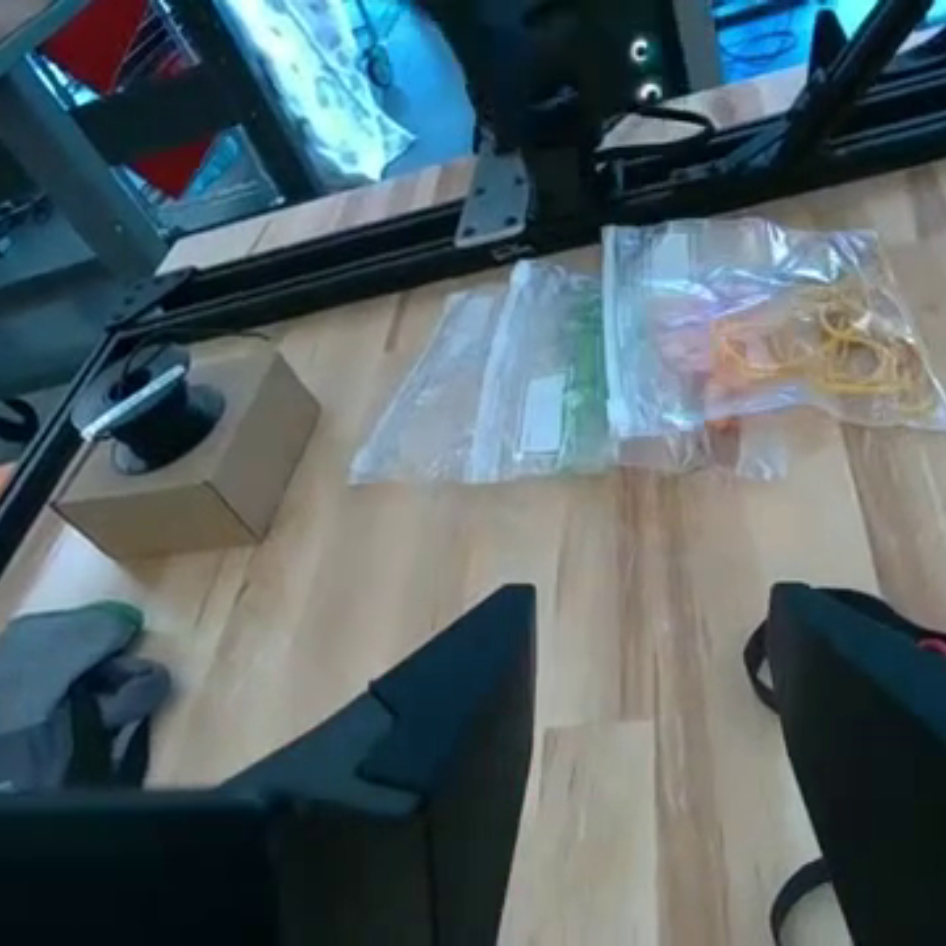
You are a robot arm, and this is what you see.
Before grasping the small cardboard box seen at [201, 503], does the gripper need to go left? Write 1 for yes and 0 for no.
1

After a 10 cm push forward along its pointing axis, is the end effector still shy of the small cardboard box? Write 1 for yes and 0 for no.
1

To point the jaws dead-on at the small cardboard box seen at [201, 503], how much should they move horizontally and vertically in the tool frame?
left 21.0 cm, down 10.6 cm

